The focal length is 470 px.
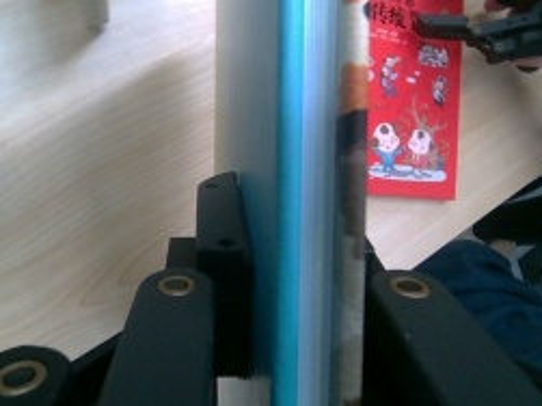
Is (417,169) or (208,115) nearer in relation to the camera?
(208,115)

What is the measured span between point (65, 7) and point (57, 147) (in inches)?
3.72

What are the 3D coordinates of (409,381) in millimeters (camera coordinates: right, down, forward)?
(18, 23, 64)

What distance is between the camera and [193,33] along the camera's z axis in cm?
34.3

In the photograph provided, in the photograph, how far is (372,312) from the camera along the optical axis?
0.255 ft

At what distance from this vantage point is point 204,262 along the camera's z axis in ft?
0.273

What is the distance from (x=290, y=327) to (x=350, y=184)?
0.021 metres

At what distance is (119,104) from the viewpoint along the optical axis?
31.8 cm

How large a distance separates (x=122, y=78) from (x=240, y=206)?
25.4 cm

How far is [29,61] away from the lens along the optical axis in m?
0.290

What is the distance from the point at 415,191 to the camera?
0.435m

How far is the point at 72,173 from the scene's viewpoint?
0.303 metres

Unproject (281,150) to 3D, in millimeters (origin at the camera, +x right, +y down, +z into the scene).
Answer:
(1, -7, 67)

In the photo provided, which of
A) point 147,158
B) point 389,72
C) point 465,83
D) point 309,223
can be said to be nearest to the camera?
point 309,223

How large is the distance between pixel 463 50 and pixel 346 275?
0.468 metres

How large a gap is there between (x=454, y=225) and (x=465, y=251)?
0.094 meters

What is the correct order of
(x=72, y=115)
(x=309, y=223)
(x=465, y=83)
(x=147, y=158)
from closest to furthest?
(x=309, y=223)
(x=72, y=115)
(x=147, y=158)
(x=465, y=83)

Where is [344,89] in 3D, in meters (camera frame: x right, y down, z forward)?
(0.010, -0.015, 0.066)

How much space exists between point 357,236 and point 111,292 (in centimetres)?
28.5

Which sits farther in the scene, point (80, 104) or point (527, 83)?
point (527, 83)

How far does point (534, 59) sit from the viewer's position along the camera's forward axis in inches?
16.63

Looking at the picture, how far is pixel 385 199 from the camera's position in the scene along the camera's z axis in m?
0.431

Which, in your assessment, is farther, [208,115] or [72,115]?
[208,115]
